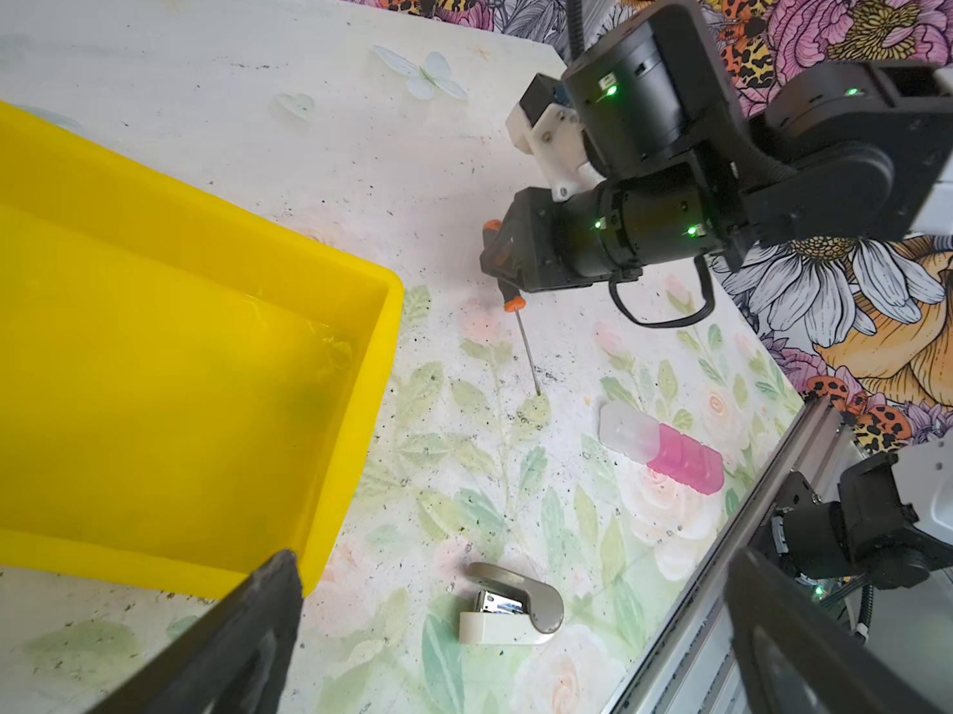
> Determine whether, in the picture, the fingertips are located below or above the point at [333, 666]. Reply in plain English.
The fingertips appear above the point at [333, 666] in the picture.
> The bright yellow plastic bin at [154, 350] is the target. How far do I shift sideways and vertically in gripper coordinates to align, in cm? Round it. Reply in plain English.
It's 22 cm left and 4 cm down.
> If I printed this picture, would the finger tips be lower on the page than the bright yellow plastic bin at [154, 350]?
Yes.
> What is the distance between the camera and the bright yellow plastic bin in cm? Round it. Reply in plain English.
Looks like 26 cm.
